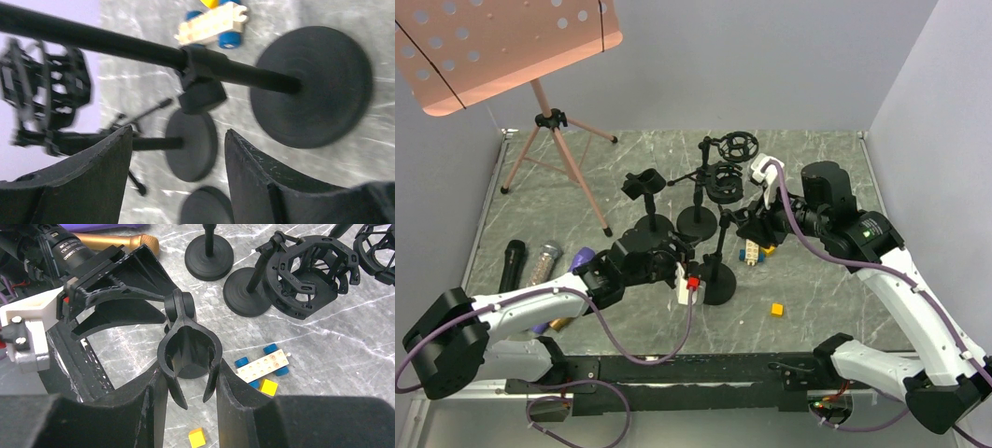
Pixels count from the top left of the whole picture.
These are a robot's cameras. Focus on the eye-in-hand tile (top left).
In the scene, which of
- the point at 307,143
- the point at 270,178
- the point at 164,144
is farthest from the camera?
the point at 164,144

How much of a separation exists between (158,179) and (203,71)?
1.061 ft

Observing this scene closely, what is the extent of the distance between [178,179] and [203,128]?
0.105m

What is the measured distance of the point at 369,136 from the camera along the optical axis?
0.206 metres

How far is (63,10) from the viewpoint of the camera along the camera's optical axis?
627 millimetres

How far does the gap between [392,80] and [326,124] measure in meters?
0.058

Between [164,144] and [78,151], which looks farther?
[164,144]

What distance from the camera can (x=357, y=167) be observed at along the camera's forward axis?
211 millimetres

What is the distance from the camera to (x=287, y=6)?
0.864 ft

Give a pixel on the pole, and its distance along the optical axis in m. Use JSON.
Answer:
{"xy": [118, 45], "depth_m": 0.124}

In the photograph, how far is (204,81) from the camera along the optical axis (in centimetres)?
14.3

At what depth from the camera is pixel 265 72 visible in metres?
0.198

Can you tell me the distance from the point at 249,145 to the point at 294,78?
142 millimetres

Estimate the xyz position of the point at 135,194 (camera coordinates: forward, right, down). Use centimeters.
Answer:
(48.2, -12.0, 15.9)

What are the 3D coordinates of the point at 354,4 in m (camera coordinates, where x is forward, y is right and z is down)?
(0.217, 0.136, -0.094)

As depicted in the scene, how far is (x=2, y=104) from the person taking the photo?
51.4cm

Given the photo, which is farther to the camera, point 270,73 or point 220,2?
point 220,2

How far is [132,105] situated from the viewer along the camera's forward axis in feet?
1.667
